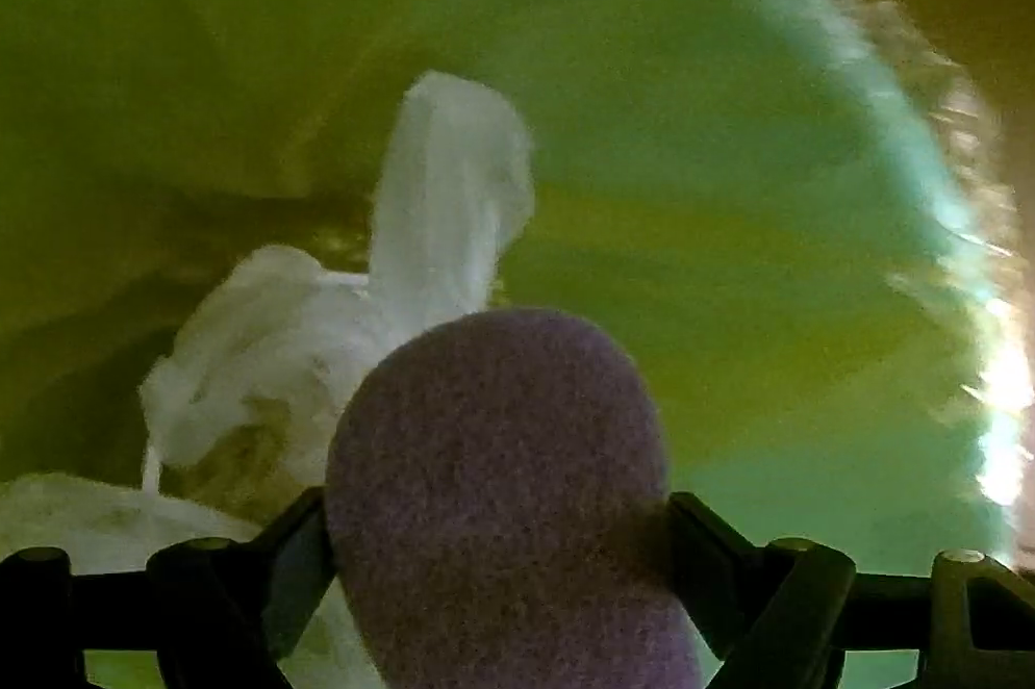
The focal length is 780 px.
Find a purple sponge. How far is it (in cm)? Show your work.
Position in the image: (496, 466)
Endpoints: (338, 562), (662, 508)
Size in pixels = √((662 - 338)² + (562 - 508)²) = 328 px
Real size ≈ 5.6 cm
Distance = focal length · real size / size in pixels = 780 · 5.6 / 328 = 13.3 cm
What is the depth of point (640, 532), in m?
0.127
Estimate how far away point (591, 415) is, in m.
0.129
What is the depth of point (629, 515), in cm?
12.7
